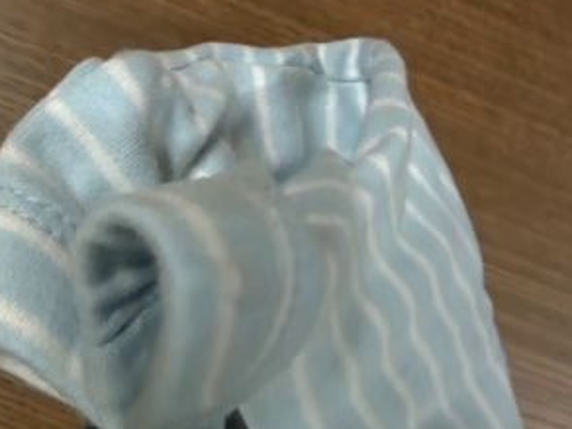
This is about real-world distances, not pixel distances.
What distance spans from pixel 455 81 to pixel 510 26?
26mm

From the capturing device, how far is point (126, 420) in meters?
0.082

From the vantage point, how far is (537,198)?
0.671 feet

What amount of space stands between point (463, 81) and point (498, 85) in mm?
11

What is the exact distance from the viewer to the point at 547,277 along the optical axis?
8.04 inches

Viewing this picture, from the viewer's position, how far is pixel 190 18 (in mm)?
175

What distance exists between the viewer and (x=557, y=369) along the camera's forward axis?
8.02 inches

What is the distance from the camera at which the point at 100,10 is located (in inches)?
6.58

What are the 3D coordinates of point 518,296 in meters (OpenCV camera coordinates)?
(0.066, 0.024, 0.201)

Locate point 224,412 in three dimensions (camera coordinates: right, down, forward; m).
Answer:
(-0.009, 0.028, 0.090)

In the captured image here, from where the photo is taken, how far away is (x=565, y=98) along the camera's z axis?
210 millimetres

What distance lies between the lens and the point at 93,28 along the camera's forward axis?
166 millimetres

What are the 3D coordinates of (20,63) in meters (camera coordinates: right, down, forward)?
(-0.070, -0.040, 0.160)

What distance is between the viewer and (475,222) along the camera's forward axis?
198 mm
